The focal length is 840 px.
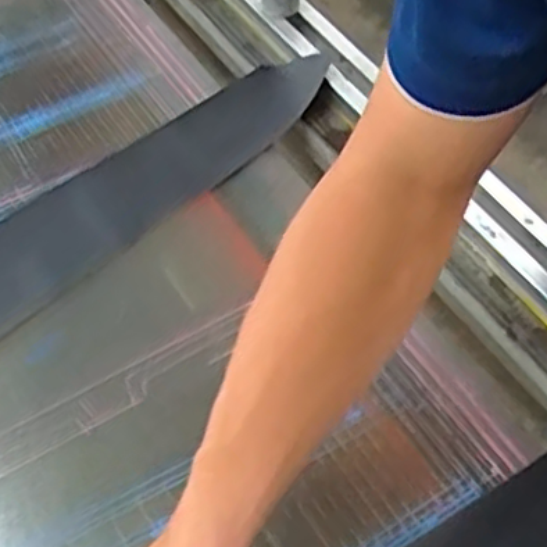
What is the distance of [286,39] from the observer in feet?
2.628

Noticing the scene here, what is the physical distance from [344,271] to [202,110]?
14.69 inches

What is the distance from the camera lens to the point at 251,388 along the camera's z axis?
45.8cm

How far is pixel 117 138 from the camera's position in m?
0.757

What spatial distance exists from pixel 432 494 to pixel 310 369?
0.184 meters

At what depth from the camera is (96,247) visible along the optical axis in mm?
685

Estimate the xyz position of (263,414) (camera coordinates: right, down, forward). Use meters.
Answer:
(-0.006, 0.076, 0.453)

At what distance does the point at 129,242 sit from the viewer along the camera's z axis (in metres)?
0.696

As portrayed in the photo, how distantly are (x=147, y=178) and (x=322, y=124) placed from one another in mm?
166

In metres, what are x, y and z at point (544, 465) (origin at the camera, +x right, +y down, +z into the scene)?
(0.183, 0.130, 0.559)

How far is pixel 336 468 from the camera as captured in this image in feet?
1.907

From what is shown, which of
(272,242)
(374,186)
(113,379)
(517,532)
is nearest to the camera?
(374,186)

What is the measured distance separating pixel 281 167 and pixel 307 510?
30.1 centimetres

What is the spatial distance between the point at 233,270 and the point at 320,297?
0.782 ft

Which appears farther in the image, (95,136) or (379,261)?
(95,136)

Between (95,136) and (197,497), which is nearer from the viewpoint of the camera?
(197,497)

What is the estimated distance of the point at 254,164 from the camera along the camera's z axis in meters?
0.736

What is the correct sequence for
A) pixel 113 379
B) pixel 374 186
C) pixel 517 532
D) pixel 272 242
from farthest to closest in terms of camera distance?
pixel 272 242, pixel 113 379, pixel 517 532, pixel 374 186

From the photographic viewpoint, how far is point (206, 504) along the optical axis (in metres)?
0.449

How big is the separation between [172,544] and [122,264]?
28.8cm

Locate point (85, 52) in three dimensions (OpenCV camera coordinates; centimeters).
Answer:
(-18.6, -21.9, 83.0)

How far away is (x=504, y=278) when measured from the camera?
64.3cm

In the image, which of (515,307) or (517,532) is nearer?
(517,532)
